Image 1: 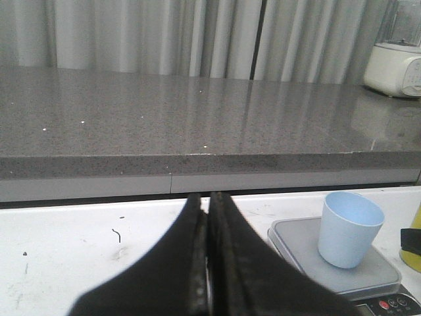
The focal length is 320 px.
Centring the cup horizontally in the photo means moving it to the left.
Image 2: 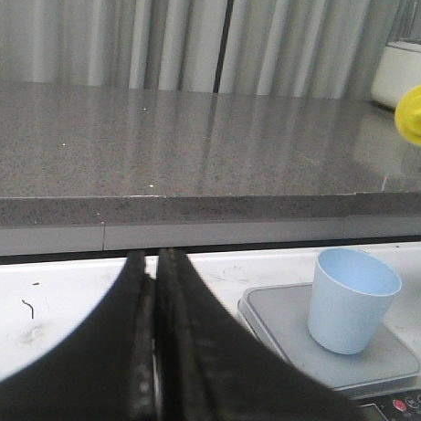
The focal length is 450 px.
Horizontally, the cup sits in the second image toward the right.
